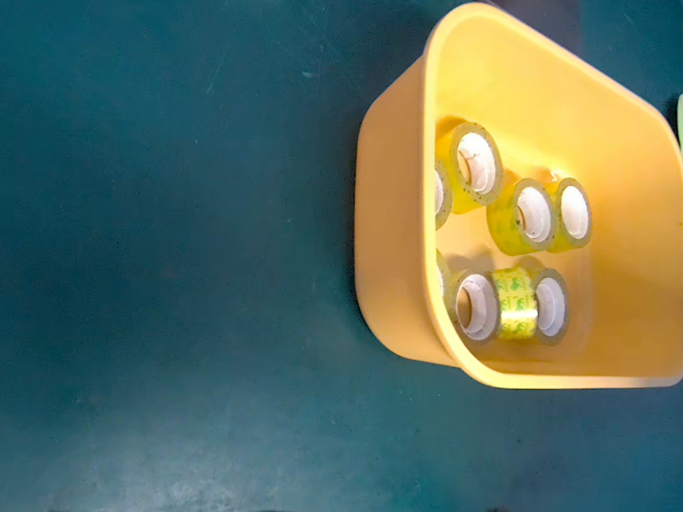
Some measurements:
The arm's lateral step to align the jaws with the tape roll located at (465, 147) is 110 mm right.
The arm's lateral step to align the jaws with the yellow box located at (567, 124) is 183 mm right.
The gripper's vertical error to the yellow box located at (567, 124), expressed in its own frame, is 52 mm up.
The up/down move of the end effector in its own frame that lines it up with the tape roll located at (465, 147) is 42 mm up.
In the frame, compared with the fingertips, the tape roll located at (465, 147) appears higher.
